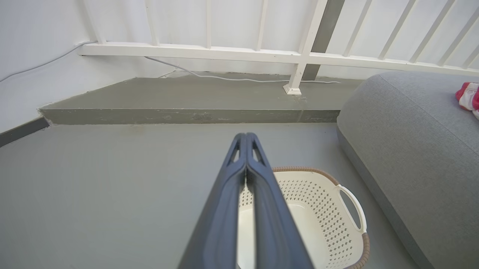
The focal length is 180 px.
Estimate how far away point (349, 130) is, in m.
0.59
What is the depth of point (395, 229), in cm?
45.5
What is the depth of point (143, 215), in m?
0.48
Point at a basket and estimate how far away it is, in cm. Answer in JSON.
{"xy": [336, 241], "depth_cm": 42.3}
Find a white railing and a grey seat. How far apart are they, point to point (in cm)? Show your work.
White railing: at (301, 57), depth ≈ 73.9 cm
Grey seat: at (408, 133), depth ≈ 41.0 cm
Offset across the image ≈ 33.5 cm
Depth offset = 73.9 − 41.0 = 32.9 cm
Total distance = √(offset across the image² + depth offset²) = √(33.5² + 32.9²) = 47.0 cm
